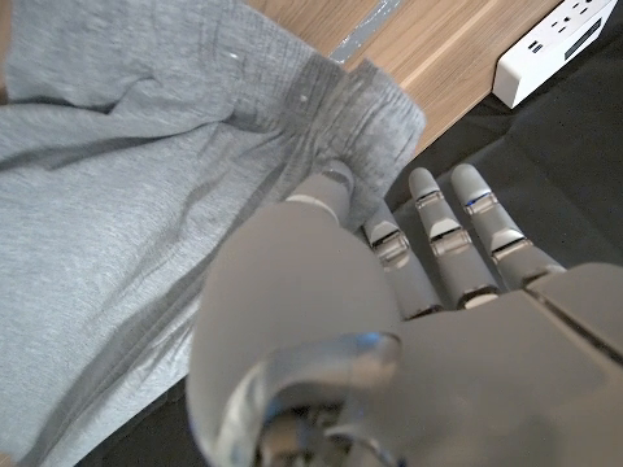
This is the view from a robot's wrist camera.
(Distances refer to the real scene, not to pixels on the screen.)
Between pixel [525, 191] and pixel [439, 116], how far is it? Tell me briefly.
Straight-line distance, pixel [439, 116] to pixel [525, 191]: 0.167 m.
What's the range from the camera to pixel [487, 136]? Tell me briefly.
The depth of pixel [487, 136] is 0.449 m.
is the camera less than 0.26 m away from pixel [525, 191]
No
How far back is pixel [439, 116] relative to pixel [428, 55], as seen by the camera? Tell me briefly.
Relative to pixel [428, 55], pixel [439, 116] is further back by 0.110 m.
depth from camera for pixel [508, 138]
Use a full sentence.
The distance from the camera to pixel [508, 138] comes out to 0.433 m.
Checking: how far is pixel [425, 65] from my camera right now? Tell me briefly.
Pixel [425, 65] sits 0.342 m from the camera.
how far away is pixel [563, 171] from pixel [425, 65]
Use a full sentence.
The direct distance between pixel [425, 65] and pixel [563, 171] works out to 0.255 m.
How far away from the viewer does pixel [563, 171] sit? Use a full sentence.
In this image, the depth of pixel [563, 171] is roughly 0.383 m.
